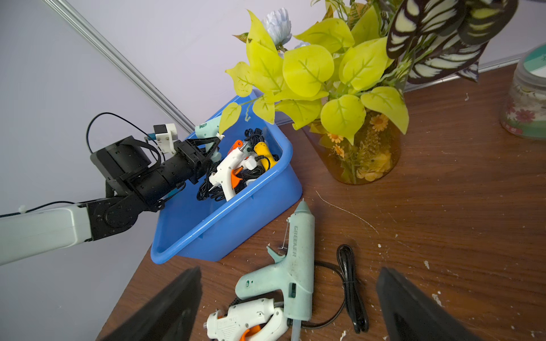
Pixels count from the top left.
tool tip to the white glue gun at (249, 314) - 0.254 metres
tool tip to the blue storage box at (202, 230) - 0.267 metres
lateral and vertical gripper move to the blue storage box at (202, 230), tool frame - left by 0.141 metres; down by 0.136 metres
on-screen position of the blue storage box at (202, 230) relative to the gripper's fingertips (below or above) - above
